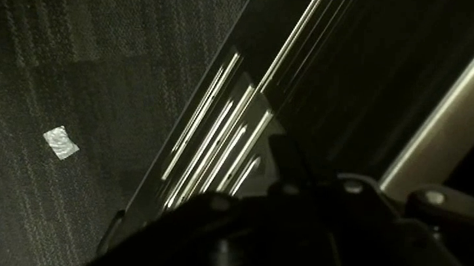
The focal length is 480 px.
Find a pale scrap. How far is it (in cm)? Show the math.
Location: (61, 142)
Endpoints: (51, 129), (70, 156)
Apparent span = sqrt((70 - 51)^2 + (156 - 129)^2) = 33 px
Physical span ≈ 6.8 cm
Depth = focal length * physical span / apparent span = 480 * 6.8 / 33 = 98.9 cm
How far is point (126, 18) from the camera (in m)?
0.93
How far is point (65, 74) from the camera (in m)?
0.96
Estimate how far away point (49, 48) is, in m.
0.94
